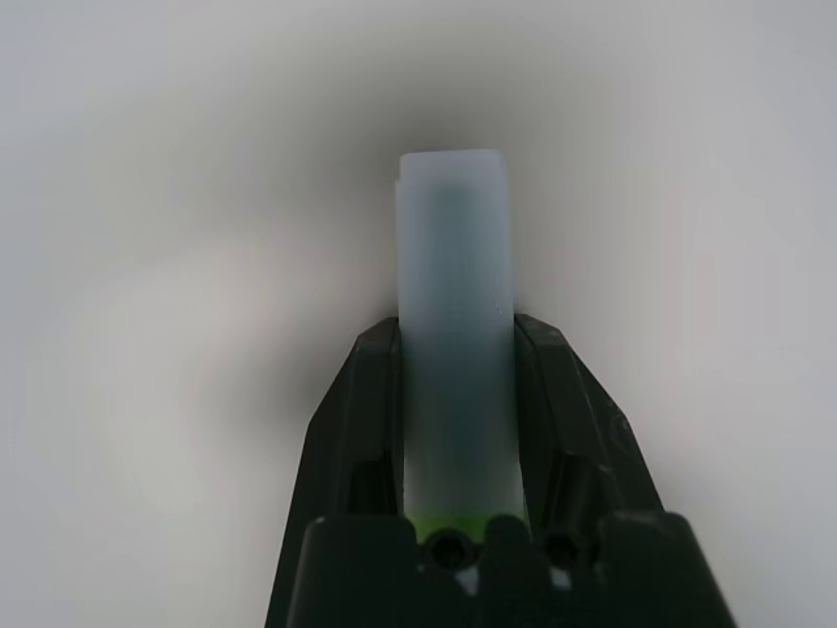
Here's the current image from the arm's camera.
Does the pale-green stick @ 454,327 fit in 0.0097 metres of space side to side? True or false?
false
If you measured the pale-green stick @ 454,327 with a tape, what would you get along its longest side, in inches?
3 inches
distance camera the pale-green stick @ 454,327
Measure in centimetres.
11 centimetres
